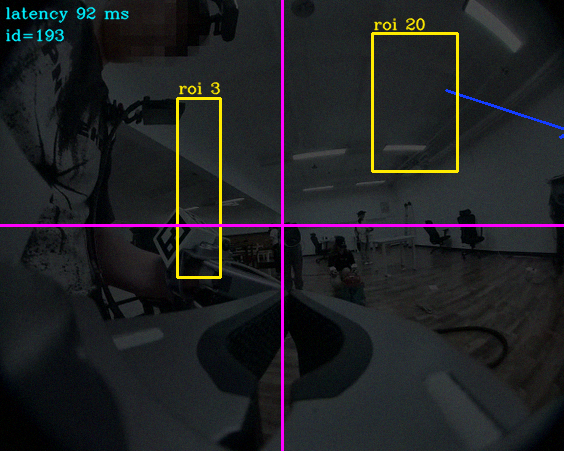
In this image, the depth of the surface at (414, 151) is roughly 321cm.
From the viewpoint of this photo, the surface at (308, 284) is 290cm away.
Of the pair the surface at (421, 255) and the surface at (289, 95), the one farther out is the surface at (421, 255).
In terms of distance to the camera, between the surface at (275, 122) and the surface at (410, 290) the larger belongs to the surface at (275, 122).
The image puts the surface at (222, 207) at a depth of 655cm.
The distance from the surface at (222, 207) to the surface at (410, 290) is 704cm.
